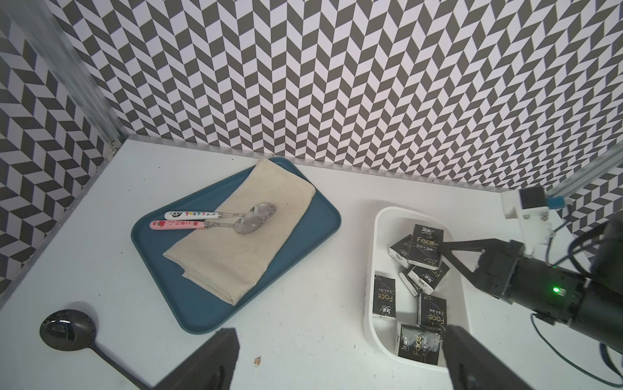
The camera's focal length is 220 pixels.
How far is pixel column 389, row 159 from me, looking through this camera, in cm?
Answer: 55.3 centimeters from the camera.
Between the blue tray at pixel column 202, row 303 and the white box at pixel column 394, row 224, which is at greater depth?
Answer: I'd go with the white box.
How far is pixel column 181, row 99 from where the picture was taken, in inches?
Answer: About 16.9 inches.
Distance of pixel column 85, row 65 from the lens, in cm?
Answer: Roughly 38.3 centimeters.
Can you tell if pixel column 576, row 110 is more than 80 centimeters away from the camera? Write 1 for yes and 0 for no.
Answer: 0
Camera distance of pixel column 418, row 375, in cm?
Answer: I'd say 7.7 centimeters.
